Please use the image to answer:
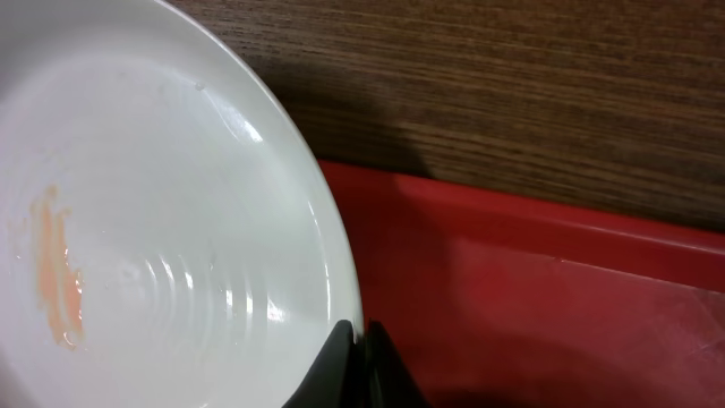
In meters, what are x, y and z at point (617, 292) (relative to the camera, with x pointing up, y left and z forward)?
(-0.026, -0.074, 0.104)

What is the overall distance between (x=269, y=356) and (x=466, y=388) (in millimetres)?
62

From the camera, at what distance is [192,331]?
11.6 centimetres

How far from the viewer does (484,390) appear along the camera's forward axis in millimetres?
113

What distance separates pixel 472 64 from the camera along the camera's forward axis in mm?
113

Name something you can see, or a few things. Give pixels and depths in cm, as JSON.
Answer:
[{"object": "white plate", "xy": [170, 227], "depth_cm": 11.6}, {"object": "table", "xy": [511, 92], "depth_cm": 11.0}, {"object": "red tray", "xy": [544, 306], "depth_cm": 10.8}]

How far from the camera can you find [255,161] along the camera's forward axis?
10.7 centimetres

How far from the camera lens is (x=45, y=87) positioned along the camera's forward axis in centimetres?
12.2

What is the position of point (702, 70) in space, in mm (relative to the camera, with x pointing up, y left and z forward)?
(36, -94, 99)

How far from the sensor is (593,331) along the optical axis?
10.5cm

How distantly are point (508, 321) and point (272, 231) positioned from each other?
0.248 feet

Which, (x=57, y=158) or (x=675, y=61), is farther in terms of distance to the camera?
(x=57, y=158)

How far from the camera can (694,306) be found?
0.100 metres

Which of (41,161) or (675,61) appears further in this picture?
(41,161)

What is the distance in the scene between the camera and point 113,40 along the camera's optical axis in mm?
112

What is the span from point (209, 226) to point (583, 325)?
115 mm

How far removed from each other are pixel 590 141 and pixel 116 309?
0.160 m
